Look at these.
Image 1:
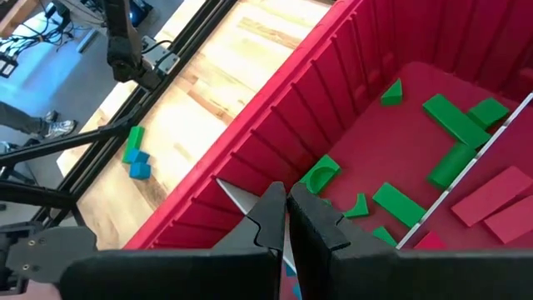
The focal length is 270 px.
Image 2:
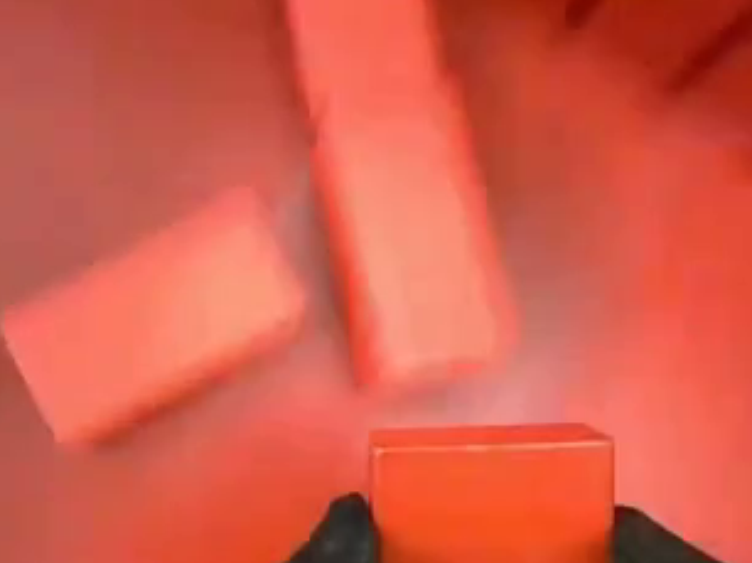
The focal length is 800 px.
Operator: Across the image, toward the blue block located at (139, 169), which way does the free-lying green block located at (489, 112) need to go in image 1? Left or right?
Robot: Left
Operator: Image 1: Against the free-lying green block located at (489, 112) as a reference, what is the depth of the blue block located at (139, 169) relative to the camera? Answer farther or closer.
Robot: Farther
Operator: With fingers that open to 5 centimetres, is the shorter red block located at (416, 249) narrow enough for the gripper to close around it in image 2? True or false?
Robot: True
